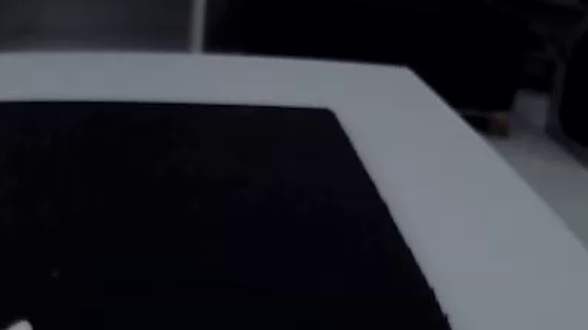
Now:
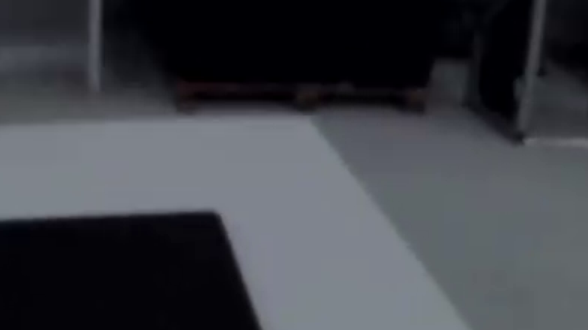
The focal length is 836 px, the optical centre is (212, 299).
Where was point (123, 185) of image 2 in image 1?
[247, 86]
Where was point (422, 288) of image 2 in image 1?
[508, 169]
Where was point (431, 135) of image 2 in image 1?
[513, 153]
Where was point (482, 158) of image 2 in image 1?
[560, 176]
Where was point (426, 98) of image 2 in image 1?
[510, 123]
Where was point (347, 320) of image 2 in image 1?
[445, 178]
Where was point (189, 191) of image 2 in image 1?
[306, 95]
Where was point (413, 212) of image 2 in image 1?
hidden
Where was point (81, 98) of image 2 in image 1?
hidden
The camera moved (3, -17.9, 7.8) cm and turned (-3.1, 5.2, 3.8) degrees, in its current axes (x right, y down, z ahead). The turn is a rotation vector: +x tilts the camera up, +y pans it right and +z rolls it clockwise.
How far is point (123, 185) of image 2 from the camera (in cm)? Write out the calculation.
Match in image 1: (247, 86)
Lens distortion: too large to triangulate
Depth ≈ 84.6 cm
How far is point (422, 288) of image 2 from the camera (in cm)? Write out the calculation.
Match in image 1: (508, 169)
Lens distortion: too large to triangulate
Depth ≈ 70.8 cm
